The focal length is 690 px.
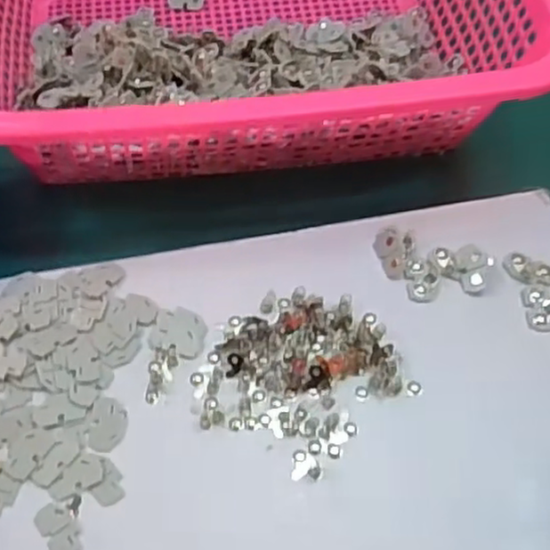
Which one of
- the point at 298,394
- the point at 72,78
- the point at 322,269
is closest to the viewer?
the point at 298,394

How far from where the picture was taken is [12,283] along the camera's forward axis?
0.369 metres

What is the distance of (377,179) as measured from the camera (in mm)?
492

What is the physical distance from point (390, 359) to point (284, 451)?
0.073 meters

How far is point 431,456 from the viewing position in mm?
339

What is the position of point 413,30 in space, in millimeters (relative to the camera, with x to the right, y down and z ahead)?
(92, -166, 507)

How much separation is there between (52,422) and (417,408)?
7.18 inches

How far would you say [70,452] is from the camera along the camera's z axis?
0.320 metres

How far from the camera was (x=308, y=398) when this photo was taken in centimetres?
34.9

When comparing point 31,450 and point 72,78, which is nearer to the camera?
point 31,450

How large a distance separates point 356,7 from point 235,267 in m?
0.268

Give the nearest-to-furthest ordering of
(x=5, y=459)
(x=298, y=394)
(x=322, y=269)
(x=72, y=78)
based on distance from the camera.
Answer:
(x=5, y=459), (x=298, y=394), (x=322, y=269), (x=72, y=78)

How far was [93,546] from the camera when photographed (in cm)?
29.9

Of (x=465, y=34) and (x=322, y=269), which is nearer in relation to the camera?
(x=322, y=269)

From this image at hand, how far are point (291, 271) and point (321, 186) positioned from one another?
4.46 inches

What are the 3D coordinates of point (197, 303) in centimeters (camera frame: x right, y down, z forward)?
(-4.3, 1.6, 37.2)

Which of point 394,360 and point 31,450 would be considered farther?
point 394,360

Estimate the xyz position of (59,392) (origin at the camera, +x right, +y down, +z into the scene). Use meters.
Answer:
(-0.109, 0.060, 0.335)

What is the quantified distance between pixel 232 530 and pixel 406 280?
0.166 meters

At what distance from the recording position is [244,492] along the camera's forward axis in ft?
1.063

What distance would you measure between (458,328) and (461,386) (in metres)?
0.034

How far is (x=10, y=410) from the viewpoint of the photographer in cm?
32.8

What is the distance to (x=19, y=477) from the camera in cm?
31.2
